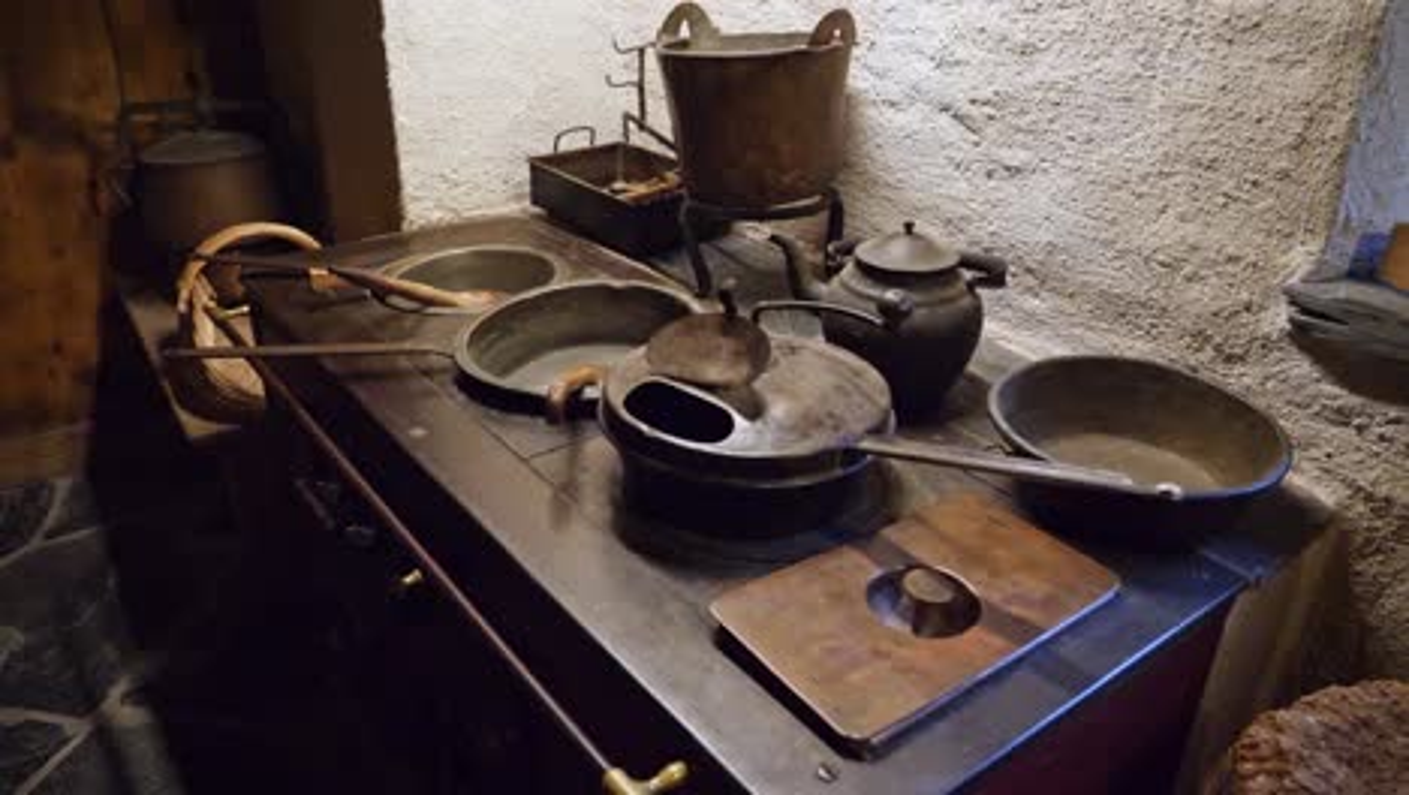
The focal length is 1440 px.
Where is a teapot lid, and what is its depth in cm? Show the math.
Location: (907, 254)
Opposite edges: (856, 251), (958, 254)
Apparent size = √((958 − 856)² + (254 − 251)²) = 102 px
Actual size ≈ 11.1 cm
Depth = focal length × actual size ÷ apparent size = 1440 × 11.1 ÷ 102 = 156.7 cm
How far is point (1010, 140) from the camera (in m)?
1.76
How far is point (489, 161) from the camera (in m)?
2.25
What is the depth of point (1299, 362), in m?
1.53
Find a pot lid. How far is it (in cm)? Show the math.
Location: (203, 149)
Opposite edges: (139, 155), (260, 143)
Apparent size = √((260 − 139)² + (155 − 143)²) = 122 px
Actual size ≈ 21.9 cm
Depth = focal length × actual size ÷ apparent size = 1440 × 21.9 ÷ 122 = 258.5 cm
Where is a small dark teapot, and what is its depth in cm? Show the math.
Location: (901, 308)
Opposite edges: (772, 236), (973, 347)
Apparent size = √((973 − 772)² + (347 − 236)²) = 230 px
Actual size ≈ 24.7 cm
Depth = focal length × actual size ÷ apparent size = 1440 × 24.7 ÷ 230 = 154.6 cm
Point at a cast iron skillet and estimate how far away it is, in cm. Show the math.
Location: (1139, 444)
Opposite edges: (989, 408), (1281, 480)
Apparent size = √((1281 − 989)² + (480 − 408)²) = 301 px
Actual size ≈ 31.5 cm
Depth = focal length × actual size ÷ apparent size = 1440 × 31.5 ÷ 301 = 150.7 cm
